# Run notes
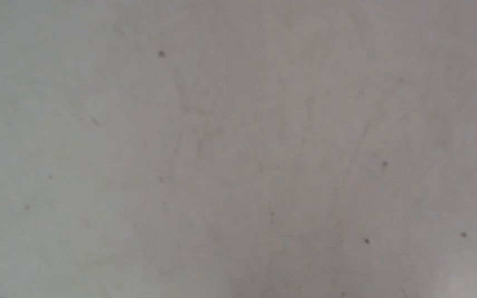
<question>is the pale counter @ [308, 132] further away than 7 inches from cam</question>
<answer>no</answer>
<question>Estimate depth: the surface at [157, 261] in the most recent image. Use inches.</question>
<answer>3.3 inches</answer>
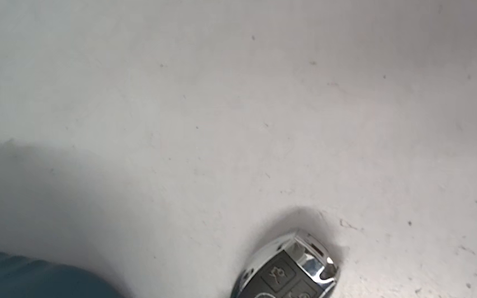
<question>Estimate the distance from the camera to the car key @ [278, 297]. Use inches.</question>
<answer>6.1 inches</answer>
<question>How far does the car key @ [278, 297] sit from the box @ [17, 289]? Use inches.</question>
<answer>4.8 inches</answer>
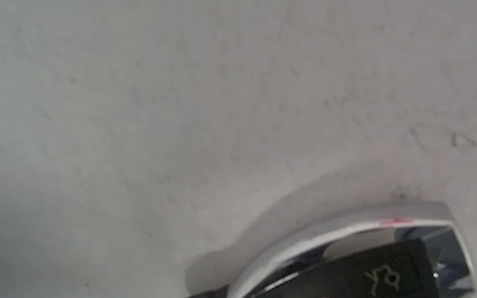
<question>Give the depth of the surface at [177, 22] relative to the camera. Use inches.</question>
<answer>3.3 inches</answer>
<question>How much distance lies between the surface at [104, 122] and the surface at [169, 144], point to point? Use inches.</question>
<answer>0.6 inches</answer>
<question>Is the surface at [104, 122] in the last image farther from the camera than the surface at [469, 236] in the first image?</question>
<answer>yes</answer>
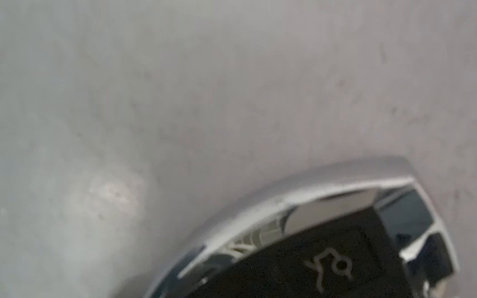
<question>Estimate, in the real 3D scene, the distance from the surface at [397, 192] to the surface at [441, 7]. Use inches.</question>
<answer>1.1 inches</answer>
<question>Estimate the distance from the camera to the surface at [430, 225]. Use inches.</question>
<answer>2.4 inches</answer>
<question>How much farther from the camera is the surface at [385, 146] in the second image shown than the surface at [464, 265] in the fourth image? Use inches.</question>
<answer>2.8 inches</answer>
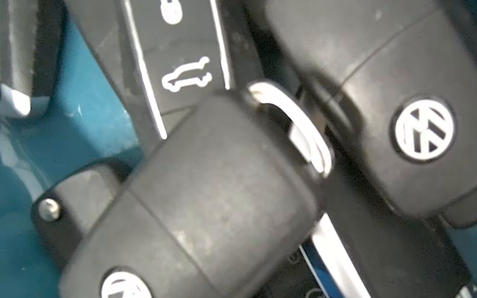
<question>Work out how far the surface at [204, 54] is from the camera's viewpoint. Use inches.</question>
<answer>3.3 inches</answer>
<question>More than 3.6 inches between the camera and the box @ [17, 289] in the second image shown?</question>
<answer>yes</answer>
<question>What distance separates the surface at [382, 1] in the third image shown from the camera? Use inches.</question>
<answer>2.8 inches</answer>
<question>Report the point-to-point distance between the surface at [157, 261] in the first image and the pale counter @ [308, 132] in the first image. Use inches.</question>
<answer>1.7 inches</answer>
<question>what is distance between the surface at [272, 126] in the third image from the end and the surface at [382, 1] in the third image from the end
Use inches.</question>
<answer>1.3 inches</answer>
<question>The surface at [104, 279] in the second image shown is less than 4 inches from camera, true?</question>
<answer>no</answer>
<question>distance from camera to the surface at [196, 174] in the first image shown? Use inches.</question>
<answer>3.1 inches</answer>
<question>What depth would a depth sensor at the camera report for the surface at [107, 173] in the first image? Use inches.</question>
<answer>3.2 inches</answer>
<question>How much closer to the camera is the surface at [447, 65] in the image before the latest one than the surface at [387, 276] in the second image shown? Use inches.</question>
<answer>3.6 inches</answer>
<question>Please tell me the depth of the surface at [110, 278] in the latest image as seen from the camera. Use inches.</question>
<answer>3.1 inches</answer>
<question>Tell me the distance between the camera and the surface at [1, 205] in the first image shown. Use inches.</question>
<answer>3.5 inches</answer>
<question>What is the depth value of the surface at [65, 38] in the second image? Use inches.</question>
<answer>7.6 inches</answer>
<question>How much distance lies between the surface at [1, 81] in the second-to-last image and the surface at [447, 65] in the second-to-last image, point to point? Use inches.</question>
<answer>2.8 inches</answer>
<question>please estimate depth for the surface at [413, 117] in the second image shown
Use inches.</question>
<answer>5.2 inches</answer>
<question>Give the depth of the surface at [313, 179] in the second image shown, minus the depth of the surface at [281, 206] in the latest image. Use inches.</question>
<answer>3.4 inches</answer>
